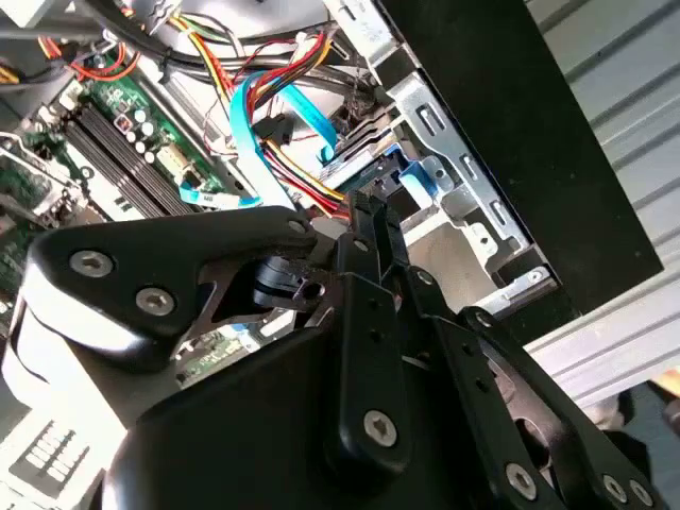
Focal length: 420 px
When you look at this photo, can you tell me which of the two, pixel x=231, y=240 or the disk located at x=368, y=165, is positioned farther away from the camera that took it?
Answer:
the disk located at x=368, y=165
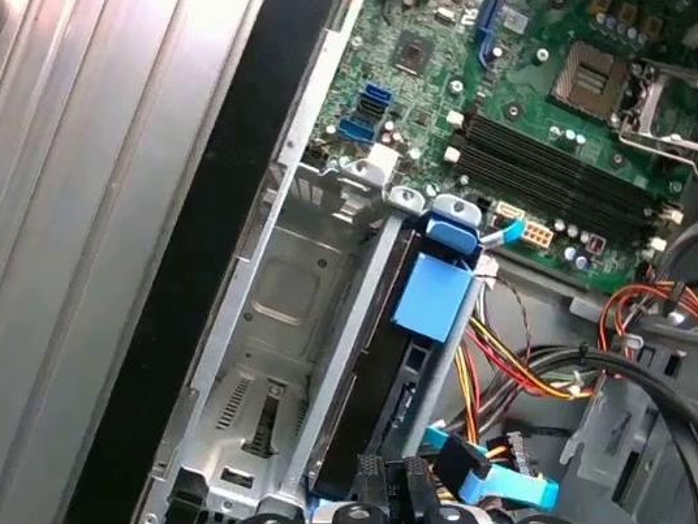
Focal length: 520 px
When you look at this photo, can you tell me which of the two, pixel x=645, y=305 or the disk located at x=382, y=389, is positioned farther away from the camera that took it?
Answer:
pixel x=645, y=305
